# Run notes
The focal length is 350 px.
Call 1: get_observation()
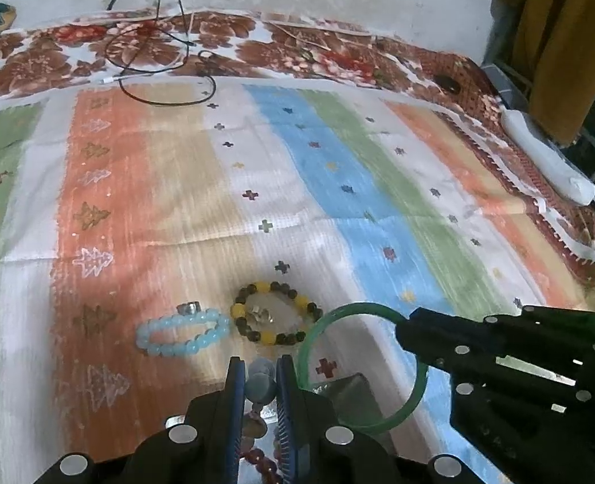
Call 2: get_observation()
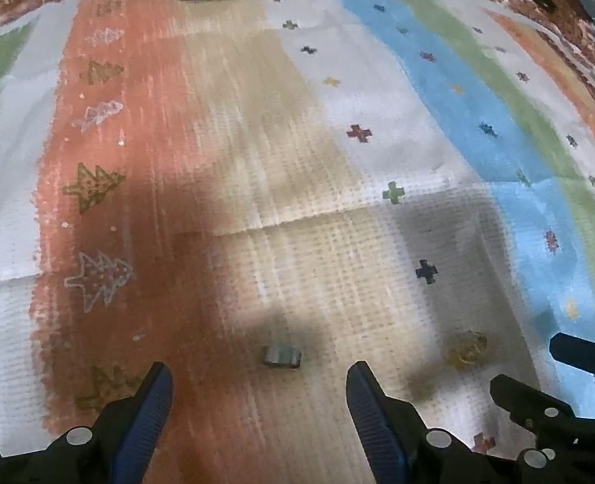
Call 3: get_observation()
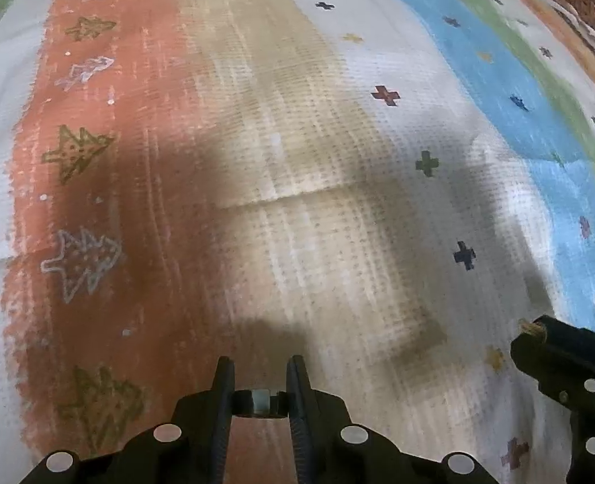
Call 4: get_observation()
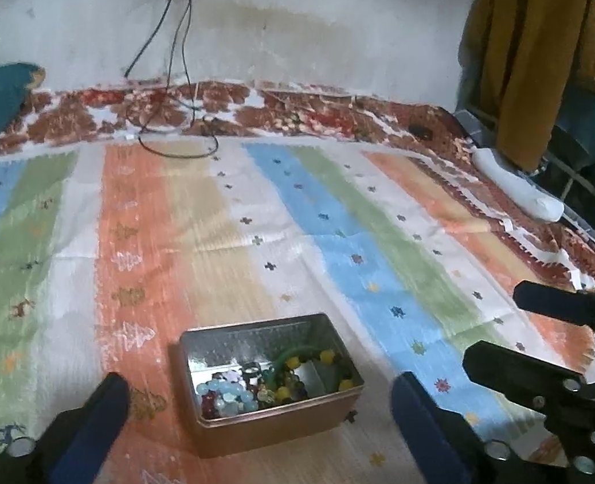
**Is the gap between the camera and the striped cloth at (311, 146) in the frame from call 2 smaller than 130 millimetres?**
no

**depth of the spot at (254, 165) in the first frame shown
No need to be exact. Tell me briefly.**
Maybe 472 millimetres.

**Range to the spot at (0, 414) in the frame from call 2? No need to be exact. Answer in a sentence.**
The camera is 123 millimetres from the spot at (0, 414) in the frame from call 2.

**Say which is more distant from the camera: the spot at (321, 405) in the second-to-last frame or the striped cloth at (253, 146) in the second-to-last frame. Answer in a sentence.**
I'd go with the striped cloth at (253, 146) in the second-to-last frame.

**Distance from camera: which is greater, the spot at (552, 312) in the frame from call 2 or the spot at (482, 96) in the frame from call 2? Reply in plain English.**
The spot at (482, 96) in the frame from call 2, I'd say.

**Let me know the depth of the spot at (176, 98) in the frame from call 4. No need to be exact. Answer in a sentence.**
I'd say 947 millimetres.

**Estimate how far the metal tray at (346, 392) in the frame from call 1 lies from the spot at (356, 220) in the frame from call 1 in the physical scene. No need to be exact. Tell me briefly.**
approx 253 millimetres

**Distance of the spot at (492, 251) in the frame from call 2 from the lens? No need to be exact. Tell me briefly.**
223 millimetres.

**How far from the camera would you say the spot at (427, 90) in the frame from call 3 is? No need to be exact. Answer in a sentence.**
It's 223 millimetres away.

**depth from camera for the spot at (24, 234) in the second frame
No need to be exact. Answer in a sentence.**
It's about 174 millimetres away.

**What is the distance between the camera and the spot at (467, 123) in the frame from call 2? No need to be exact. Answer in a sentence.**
Its depth is about 287 millimetres.

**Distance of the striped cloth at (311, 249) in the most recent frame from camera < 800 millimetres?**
yes

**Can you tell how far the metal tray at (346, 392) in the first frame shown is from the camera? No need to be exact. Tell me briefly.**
Looks like 232 millimetres.

